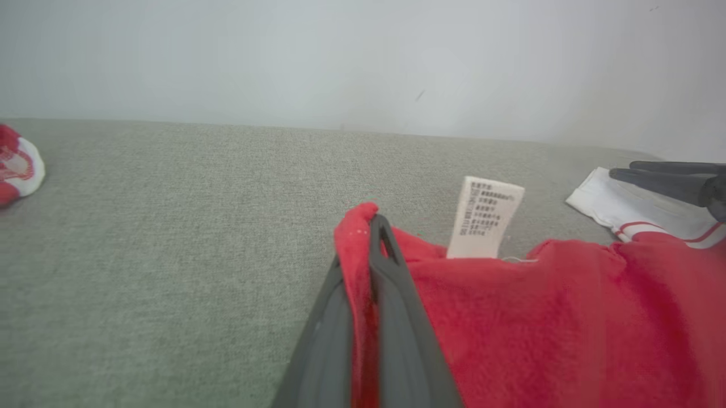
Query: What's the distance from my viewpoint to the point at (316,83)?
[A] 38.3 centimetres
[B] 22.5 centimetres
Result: A
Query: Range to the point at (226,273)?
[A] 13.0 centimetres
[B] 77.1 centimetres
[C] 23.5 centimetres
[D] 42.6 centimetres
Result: A
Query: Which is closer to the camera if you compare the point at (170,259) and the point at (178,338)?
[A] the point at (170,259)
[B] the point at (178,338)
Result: B
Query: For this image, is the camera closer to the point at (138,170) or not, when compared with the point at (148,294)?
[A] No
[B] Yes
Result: A
